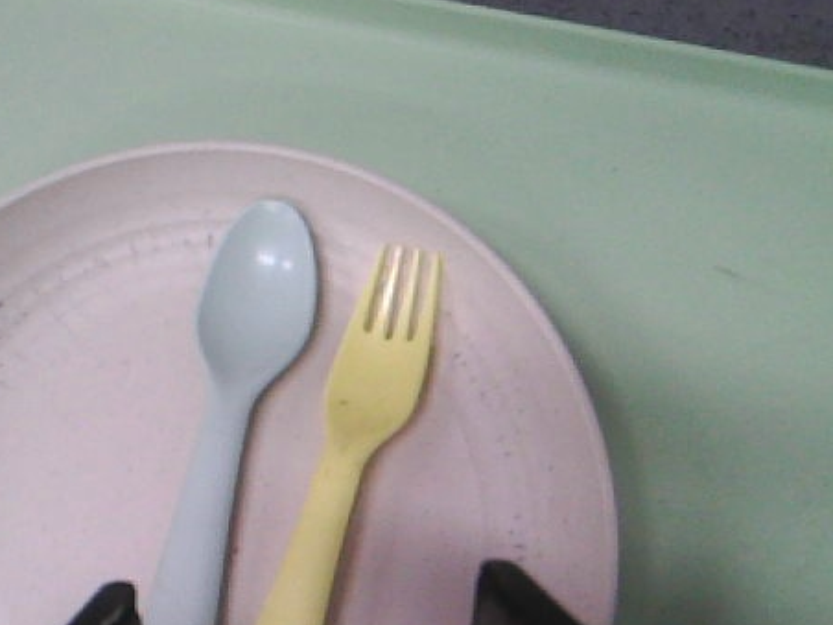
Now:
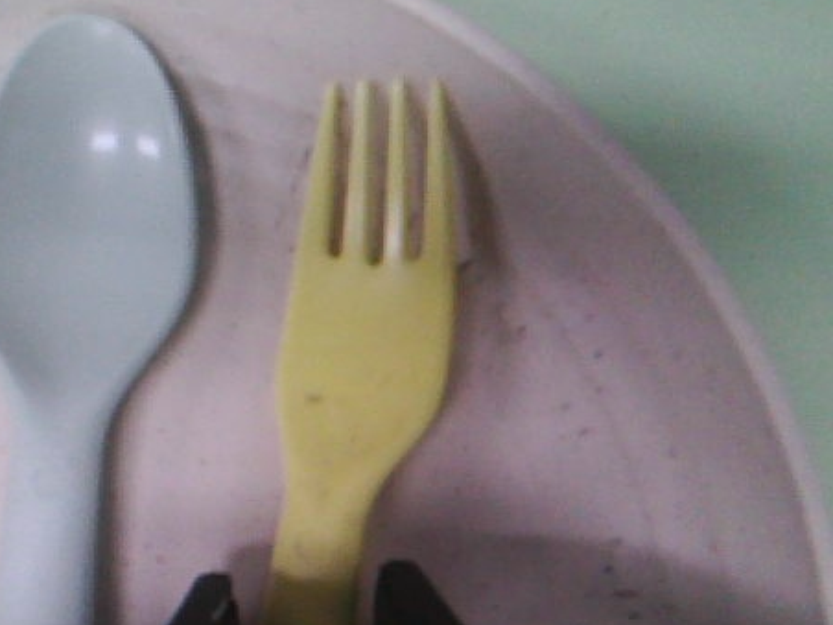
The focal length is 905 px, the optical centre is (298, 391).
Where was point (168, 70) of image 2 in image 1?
[312, 232]
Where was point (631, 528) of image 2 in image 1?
[530, 511]
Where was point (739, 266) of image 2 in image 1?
[619, 382]
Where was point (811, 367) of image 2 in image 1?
[653, 445]
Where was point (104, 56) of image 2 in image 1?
[285, 222]
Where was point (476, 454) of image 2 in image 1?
[450, 459]
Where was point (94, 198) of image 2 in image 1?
[267, 291]
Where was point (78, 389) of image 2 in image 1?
[241, 387]
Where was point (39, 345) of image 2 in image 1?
[225, 361]
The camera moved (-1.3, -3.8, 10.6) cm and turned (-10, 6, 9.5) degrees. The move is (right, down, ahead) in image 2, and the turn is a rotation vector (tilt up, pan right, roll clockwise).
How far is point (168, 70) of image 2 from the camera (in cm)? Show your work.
In image 1: (312, 232)
Lens distortion: small
Corrected for the turn = (312, 232) rotated by (10, -6, -9.5) degrees = (174, 69)
Parallax in x = 174 − 168 = 6 px, too small to triangulate
Estimated depth ≈ 13.7 cm
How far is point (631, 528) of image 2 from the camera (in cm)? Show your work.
In image 1: (530, 511)
Lens distortion: small
Corrected for the turn = (530, 511) rotated by (10, -6, -9.5) degrees = (434, 321)
Parallax in y = 321 − 528 = -207 px
Pixels from centre = 321 − 391 = -70 px
Depth = (focal length × move down − pixels from centre × move ahead) ÷ parallax = (905 × (-3.8) − (-70) × 10.6) ÷ (-207) = (-3439 − (-742)) ÷ (-207) = -2697 ÷ (-207) = 13.0 cm
